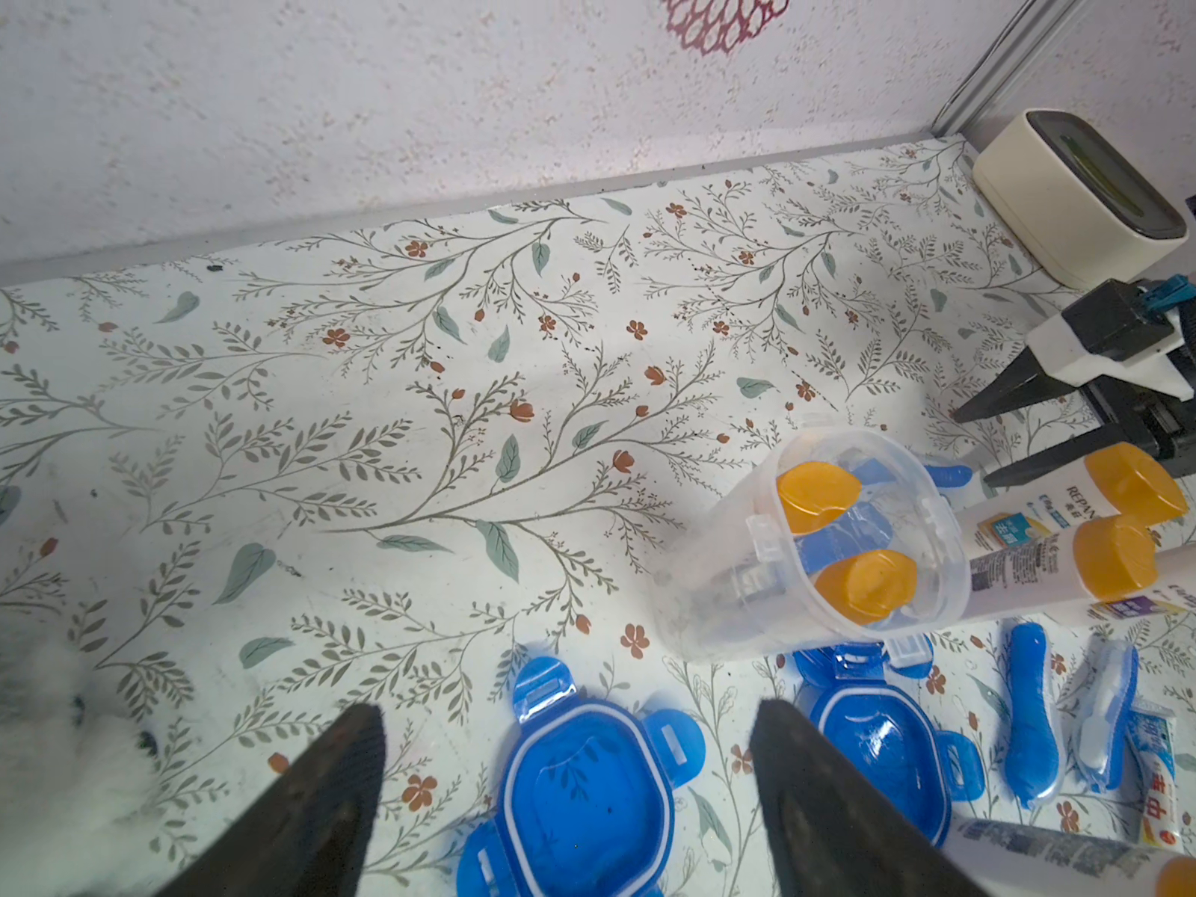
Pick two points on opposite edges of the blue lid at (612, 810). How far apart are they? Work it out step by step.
Real span ≈ 8.3 cm
Opposite edges: (504, 776), (673, 829)
Span in pixels = √((673 - 504)² + (829 - 776)²) = 177 px
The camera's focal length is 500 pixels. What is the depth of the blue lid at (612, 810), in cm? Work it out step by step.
Distance from the camera = focal length × real span / span in pixels = 500 × 8.3 / 177 = 23.4 cm
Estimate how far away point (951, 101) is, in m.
0.656
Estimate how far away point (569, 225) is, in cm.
40.9
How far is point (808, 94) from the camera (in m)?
0.520
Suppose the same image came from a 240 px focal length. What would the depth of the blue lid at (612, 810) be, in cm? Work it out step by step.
Distance from the camera = focal length × real span / span in pixels = 240 × 8.3 / 177 = 11.3 cm
